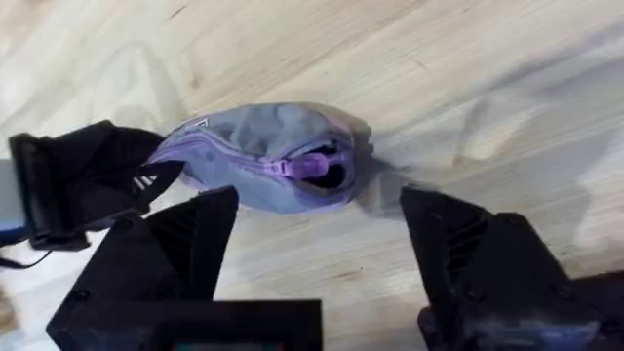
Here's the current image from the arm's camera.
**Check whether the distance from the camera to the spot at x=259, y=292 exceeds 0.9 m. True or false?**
False.

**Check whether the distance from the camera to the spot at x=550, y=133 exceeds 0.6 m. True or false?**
False.

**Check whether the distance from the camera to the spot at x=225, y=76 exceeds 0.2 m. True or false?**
True.

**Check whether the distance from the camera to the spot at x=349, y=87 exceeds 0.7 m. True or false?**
False.

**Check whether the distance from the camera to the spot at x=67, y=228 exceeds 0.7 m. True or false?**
False.

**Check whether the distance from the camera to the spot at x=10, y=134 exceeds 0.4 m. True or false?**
True.

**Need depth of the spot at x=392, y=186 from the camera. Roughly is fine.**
Close to 0.32 m.

